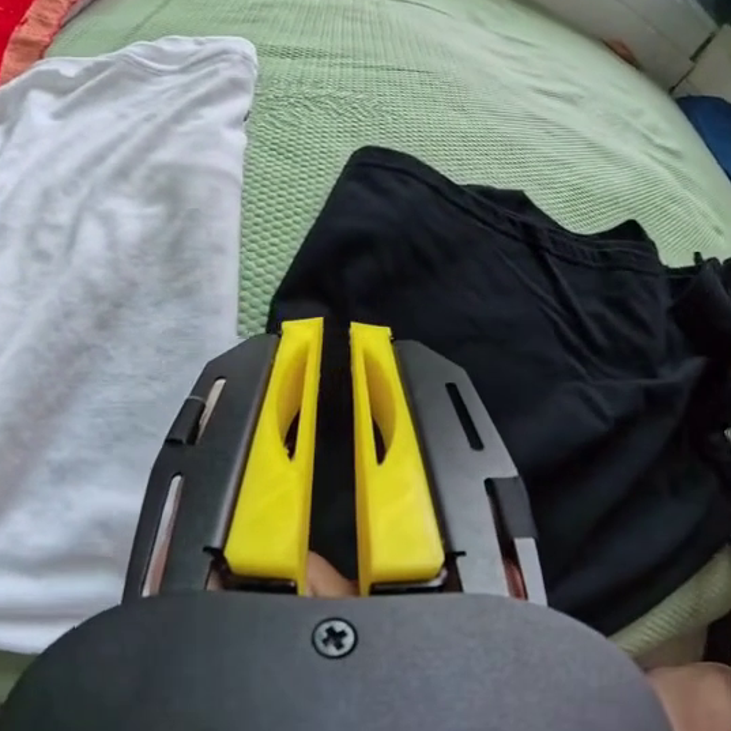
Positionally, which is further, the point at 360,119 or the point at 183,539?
the point at 360,119

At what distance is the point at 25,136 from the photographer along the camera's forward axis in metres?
0.150

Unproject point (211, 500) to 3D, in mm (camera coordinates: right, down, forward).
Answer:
(-31, 27, 70)

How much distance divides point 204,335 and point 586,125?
2.207 feet

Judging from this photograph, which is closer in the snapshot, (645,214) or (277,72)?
(277,72)

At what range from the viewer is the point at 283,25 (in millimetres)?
374

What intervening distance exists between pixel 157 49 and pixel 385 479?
0.307 meters

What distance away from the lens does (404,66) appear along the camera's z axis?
15.26 inches

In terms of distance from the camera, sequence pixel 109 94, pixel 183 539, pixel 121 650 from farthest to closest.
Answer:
pixel 109 94 → pixel 183 539 → pixel 121 650

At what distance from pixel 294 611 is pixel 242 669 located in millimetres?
12

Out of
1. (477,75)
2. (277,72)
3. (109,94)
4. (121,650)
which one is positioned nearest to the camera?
(121,650)

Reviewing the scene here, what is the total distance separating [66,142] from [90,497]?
20.4 cm

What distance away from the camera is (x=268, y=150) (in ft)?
0.904

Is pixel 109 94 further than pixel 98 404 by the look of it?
Yes

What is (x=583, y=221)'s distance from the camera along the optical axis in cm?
38.2

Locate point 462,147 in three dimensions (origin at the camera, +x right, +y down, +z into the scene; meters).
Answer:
(0.103, -0.223, 0.351)

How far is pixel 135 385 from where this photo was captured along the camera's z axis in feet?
0.513

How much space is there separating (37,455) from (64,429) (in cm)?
2.0

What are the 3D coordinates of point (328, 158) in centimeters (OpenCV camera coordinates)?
(-2.9, -17.1, 28.7)

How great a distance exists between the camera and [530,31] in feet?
2.265

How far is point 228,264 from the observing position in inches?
6.82

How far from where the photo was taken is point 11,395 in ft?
0.416
